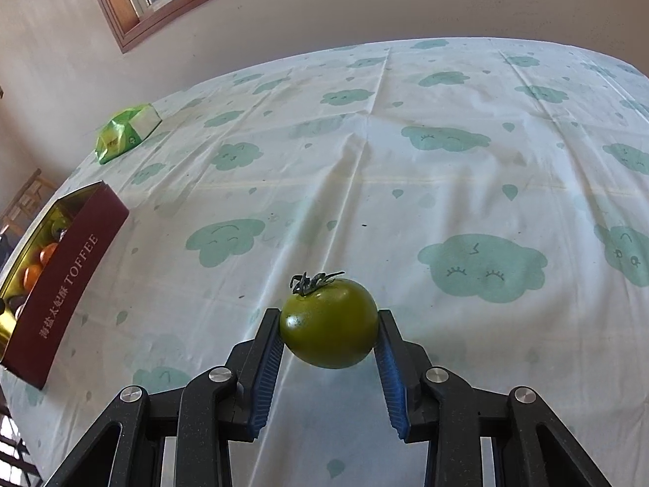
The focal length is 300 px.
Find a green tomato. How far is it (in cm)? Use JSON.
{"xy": [329, 328], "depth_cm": 9.9}
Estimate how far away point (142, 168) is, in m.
0.377
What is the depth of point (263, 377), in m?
0.081
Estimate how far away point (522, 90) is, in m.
0.253
